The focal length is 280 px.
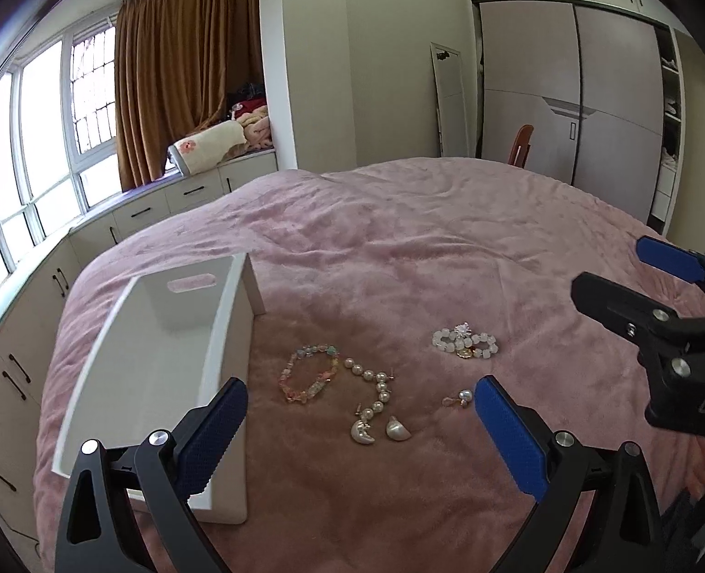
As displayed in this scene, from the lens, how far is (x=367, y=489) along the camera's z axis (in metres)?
0.19

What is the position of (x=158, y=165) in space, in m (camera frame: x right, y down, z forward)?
(-1.334, -0.847, 1.475)

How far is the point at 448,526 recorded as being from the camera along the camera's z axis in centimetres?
15.7

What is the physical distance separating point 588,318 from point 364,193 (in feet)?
1.62

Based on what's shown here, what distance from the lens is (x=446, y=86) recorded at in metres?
1.74

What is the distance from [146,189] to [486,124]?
267.6 centimetres

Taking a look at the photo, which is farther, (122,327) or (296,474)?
(122,327)

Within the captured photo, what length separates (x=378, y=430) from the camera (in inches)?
9.68

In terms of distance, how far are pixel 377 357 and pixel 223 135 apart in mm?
1626

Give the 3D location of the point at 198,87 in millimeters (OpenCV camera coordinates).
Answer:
(-1106, -1447, 1425)

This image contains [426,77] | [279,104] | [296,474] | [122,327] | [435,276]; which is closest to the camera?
[296,474]

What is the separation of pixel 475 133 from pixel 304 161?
1667mm

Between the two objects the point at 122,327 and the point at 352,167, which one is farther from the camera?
the point at 352,167

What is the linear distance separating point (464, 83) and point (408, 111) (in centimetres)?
73.6

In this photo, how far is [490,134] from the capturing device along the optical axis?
80.47 inches

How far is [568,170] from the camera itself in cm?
157.6

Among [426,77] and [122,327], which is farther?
[426,77]

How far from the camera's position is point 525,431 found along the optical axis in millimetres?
68

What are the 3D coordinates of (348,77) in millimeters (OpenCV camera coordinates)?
(-32, -1171, 1264)

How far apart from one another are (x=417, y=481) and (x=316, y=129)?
1558 millimetres

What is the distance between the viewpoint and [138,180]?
1.47m

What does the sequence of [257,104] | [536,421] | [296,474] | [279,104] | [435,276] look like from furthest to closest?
[257,104] → [279,104] → [435,276] → [296,474] → [536,421]

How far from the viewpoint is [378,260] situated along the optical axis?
0.44 meters
